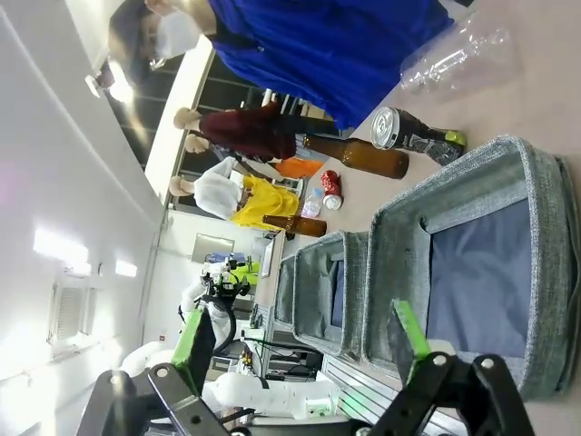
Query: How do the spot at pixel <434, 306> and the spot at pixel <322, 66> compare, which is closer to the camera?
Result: the spot at pixel <434, 306>
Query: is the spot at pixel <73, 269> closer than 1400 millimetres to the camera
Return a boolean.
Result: false
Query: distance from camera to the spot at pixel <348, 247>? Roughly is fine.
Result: roughly 545 millimetres
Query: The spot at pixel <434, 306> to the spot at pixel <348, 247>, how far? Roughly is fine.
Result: roughly 182 millimetres
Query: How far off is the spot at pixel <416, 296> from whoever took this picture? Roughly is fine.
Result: roughly 449 millimetres
